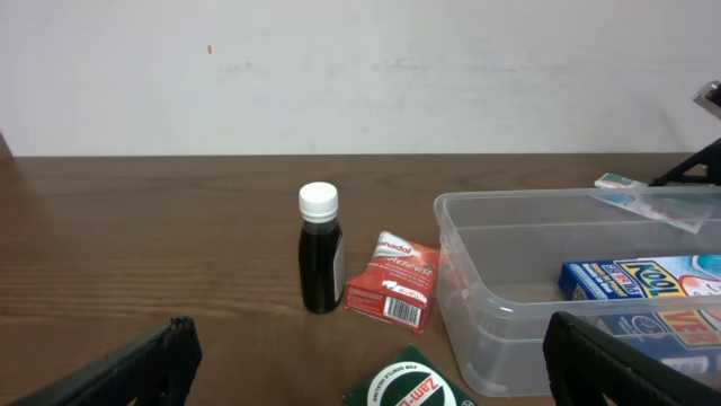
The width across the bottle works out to 3.6 cm.
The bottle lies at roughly 29.0 cm from the camera.
